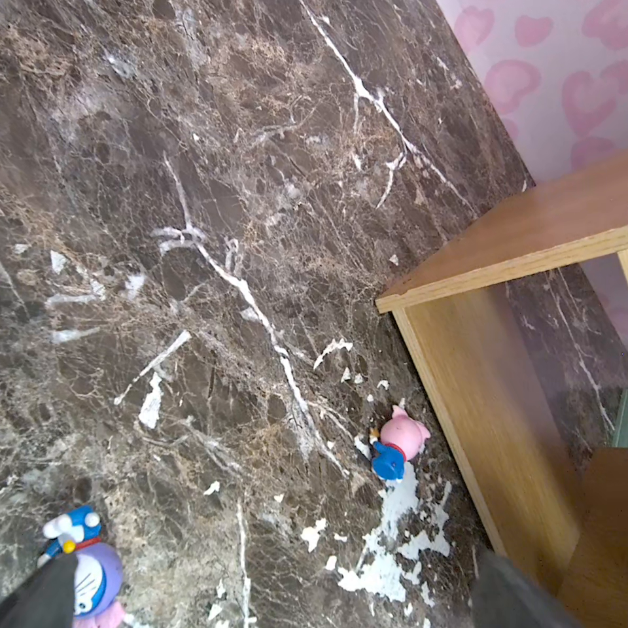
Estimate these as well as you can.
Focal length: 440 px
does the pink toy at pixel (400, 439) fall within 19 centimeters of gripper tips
Nope.
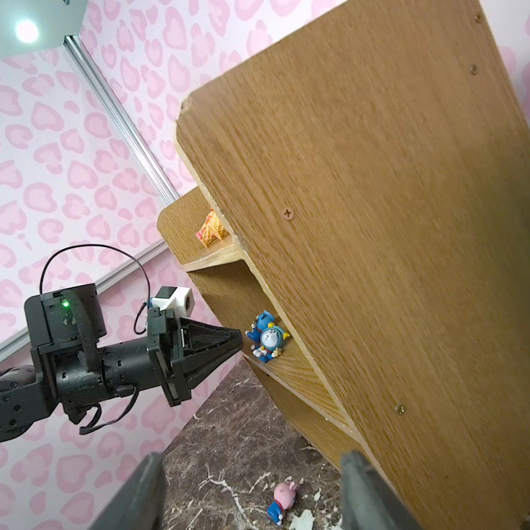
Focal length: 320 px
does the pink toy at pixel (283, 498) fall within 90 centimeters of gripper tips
Yep.
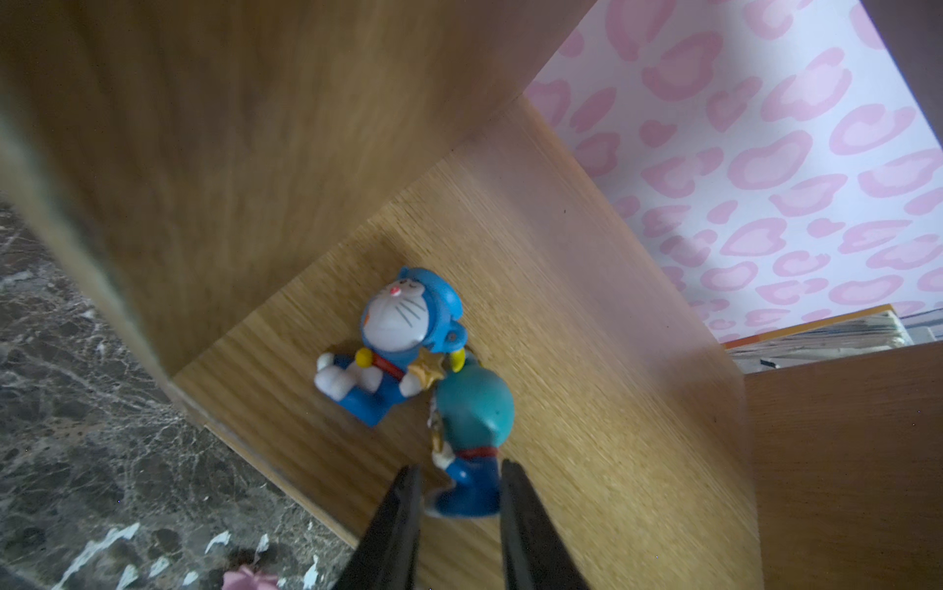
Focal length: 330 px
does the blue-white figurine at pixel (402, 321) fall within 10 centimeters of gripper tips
Yep.
